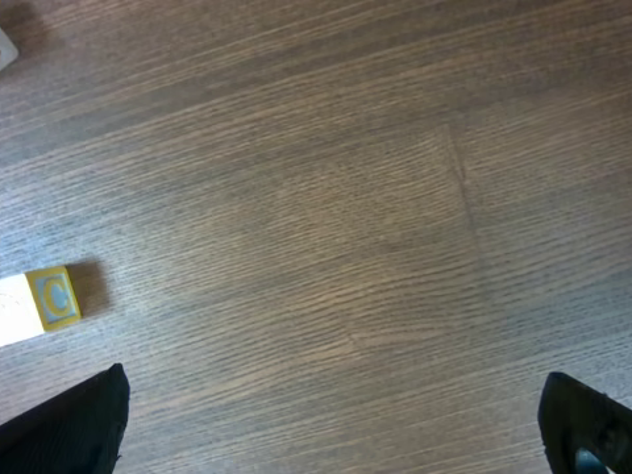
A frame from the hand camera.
> From where this photo was taken, how far away is pixel (487,262)?
A. 8.6 in
B. 17.0 in
A.
> How far back from the lens is pixel (407,391)?
A. 8.8 in
B. 5.8 in
A.
> how far is pixel (407,391) from pixel (597,275) in real life
A. 4.6 in
B. 7.4 in
A.
> What's the distance from my viewpoint to pixel (240,215)?
A. 2.4 in
B. 4.6 in
C. 8.8 in
C.
> How far is pixel (464,137) from where the picture was taken?
A. 4.2 in
B. 8.5 in
B.
> What is the Euclidean distance between pixel (182,187) and pixel (487,262)?
A. 10.6 in
B. 3.9 in
C. 2.4 in
D. 6.4 in
D.
> How far off is pixel (597,275) from whoever took this picture?
A. 13.1 in
B. 8.5 in
B.
